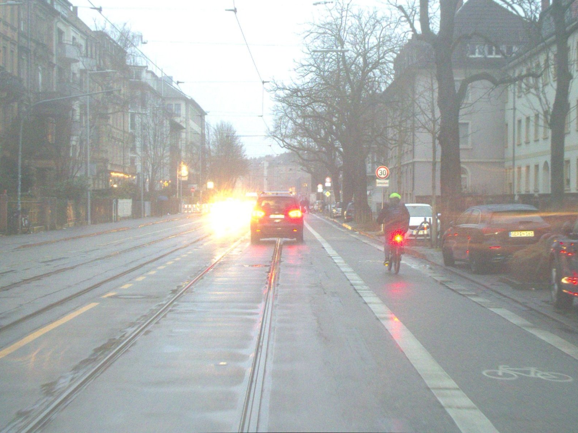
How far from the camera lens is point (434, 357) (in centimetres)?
1235

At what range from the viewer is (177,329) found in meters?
14.8

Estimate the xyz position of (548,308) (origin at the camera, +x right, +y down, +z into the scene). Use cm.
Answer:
(385, 136, 1835)

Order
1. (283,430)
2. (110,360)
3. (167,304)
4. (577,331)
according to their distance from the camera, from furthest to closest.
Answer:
(167,304) → (577,331) → (110,360) → (283,430)

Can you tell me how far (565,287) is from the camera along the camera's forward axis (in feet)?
59.8

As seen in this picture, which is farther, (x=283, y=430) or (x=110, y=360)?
(x=110, y=360)

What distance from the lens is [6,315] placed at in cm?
1652

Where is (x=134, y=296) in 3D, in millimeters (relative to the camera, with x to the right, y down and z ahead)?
(-2405, 1249, 19349)

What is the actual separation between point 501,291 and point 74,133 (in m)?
50.2

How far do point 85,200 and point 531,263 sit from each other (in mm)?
47187

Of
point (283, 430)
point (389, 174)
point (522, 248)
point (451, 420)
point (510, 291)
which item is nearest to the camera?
point (283, 430)

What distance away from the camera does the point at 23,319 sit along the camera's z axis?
15438mm

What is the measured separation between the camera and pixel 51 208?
56.9 m

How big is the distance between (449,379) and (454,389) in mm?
569

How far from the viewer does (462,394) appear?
10031 millimetres

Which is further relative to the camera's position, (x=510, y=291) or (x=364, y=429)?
(x=510, y=291)

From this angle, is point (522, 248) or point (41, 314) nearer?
point (41, 314)

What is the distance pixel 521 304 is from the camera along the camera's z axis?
763 inches

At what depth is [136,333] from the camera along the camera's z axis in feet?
46.9

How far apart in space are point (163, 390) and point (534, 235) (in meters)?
16.7

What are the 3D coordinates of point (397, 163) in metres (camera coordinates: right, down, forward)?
(4.93, -2.38, 55.87)

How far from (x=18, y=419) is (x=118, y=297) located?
10601 millimetres

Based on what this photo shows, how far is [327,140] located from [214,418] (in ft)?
155
